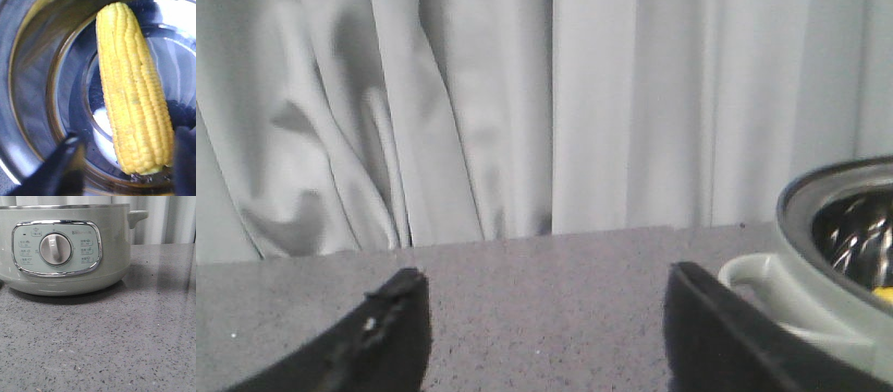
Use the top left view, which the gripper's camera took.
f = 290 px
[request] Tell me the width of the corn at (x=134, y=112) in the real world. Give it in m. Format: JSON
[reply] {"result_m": 0.048}
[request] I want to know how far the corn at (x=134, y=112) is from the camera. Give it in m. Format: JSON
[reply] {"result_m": 0.219}
